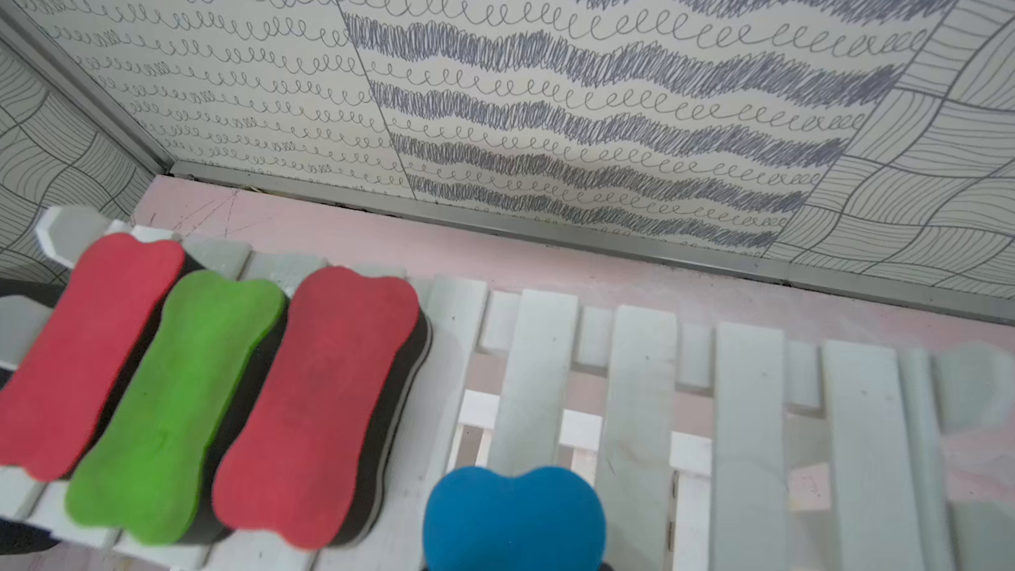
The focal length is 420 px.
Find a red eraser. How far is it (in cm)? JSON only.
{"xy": [300, 471], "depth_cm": 10.7}
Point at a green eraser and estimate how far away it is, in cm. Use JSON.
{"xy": [140, 479], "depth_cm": 10.7}
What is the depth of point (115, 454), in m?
0.110
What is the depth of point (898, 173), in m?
0.341
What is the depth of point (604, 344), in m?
0.135
